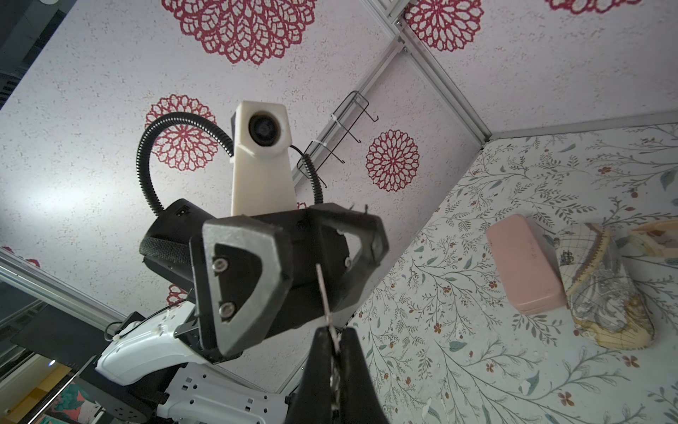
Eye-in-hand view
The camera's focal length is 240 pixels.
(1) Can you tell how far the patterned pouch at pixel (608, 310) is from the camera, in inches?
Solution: 10.4 inches
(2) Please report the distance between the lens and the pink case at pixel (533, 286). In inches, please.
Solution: 13.4 inches
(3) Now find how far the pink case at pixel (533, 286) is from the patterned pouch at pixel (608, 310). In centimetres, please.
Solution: 7.9 centimetres
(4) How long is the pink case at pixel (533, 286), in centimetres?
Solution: 16.0 centimetres
